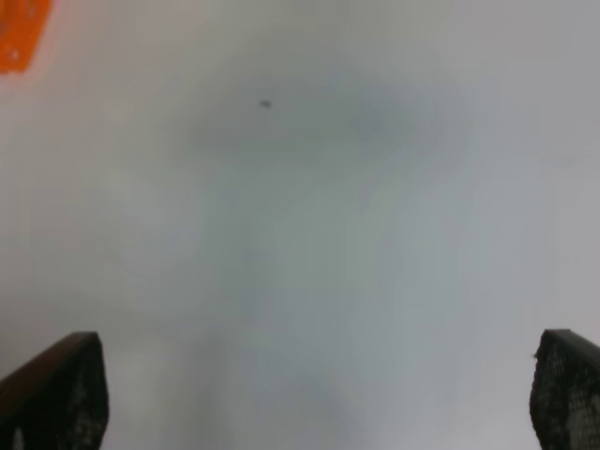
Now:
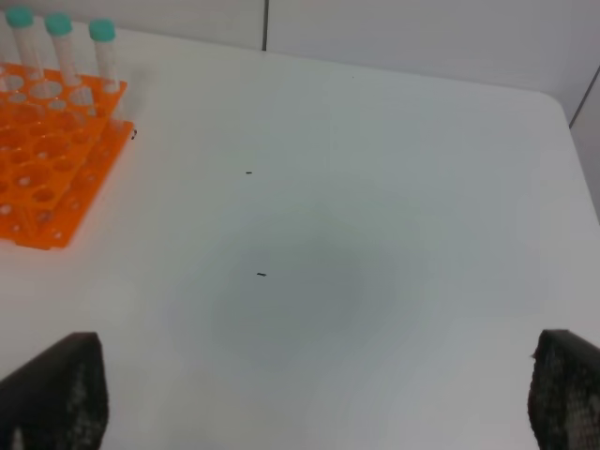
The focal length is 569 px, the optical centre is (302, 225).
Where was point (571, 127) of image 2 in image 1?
out of view
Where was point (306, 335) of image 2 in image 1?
[313, 179]
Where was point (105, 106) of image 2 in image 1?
out of view
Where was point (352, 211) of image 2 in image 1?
[371, 15]
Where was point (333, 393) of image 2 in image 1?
[344, 246]
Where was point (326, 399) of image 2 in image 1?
[336, 254]
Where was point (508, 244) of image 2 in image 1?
[562, 55]
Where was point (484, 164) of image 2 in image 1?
out of view
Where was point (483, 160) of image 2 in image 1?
out of view
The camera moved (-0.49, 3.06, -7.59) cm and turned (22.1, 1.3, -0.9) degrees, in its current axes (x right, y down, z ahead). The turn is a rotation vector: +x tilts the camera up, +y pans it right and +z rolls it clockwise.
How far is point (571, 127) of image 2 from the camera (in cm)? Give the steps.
In image 1: out of view, so can't triangulate
Depth ≈ 72.8 cm
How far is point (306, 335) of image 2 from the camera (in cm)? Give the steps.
In image 1: (313, 179)
Lens distortion: small
With the camera's turn undone = (313, 179) rotated by (-22.1, -1.3, 0.9) degrees = (299, 404)
Parallax in y = 404 - 335 = 69 px
Pixels from centre = 404 - 225 = 179 px
Depth = (focal length * move down - pixels from centre * move ahead) / parallax = (569 * 3.06 - 179 * (-7.59)) / 69 = (1741.14 - (-1358.61)) / 69 = 3099.75 / 69 = 44.9 cm
